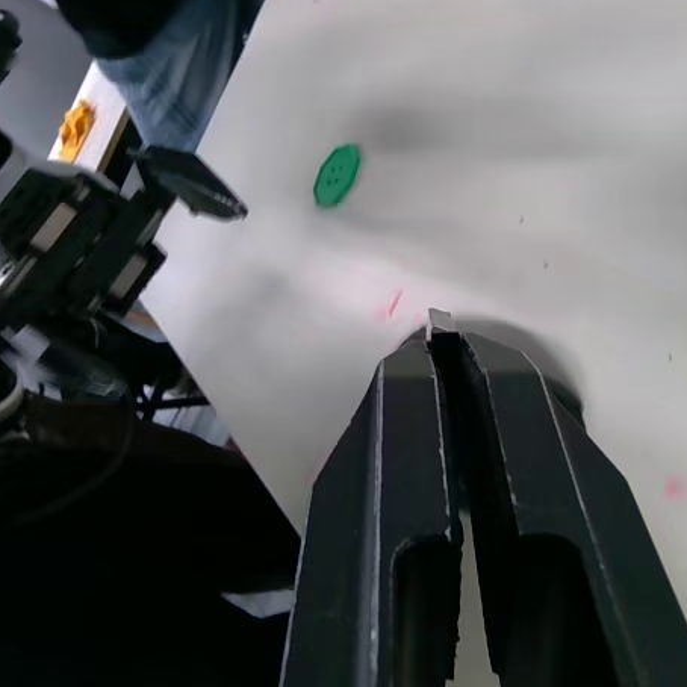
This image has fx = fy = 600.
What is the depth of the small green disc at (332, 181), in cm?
40.6
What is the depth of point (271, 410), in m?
0.37
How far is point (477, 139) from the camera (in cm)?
30.9
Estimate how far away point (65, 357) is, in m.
0.21
